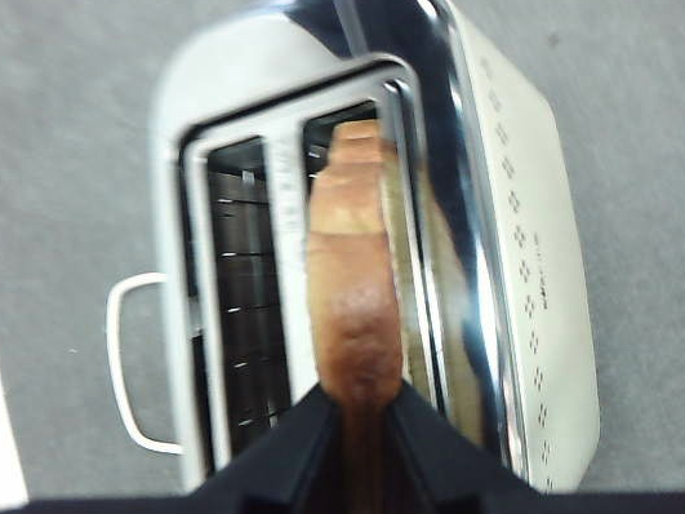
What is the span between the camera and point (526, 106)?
0.275m

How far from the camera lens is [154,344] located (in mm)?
535

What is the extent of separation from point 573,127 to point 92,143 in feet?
1.470

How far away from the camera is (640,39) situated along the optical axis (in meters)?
0.328

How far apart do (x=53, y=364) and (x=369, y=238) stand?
0.593 meters

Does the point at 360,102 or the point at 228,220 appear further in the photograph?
the point at 228,220

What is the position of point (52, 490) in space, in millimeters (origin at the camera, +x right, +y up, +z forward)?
(-297, -239, 612)

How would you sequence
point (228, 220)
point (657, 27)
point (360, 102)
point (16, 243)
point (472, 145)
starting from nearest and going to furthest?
point (472, 145)
point (360, 102)
point (228, 220)
point (657, 27)
point (16, 243)

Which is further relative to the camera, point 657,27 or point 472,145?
point 657,27

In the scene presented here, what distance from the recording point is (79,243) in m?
0.591

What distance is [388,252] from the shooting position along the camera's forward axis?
0.113 m

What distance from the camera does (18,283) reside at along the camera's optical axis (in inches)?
25.29

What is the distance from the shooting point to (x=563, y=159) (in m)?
0.335

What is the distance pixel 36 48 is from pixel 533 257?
0.601 m

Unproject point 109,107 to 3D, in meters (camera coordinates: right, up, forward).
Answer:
(-0.222, 0.142, 0.569)

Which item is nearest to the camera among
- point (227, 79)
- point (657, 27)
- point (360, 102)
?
point (360, 102)

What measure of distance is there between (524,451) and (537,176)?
0.127 meters

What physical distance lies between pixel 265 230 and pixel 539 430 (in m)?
0.156

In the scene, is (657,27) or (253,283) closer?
(253,283)

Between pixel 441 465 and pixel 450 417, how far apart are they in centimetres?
11.3

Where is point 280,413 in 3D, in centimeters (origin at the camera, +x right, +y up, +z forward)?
(-2.9, -7.5, 28.0)

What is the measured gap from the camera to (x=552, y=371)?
235 mm

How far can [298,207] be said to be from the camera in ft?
0.760
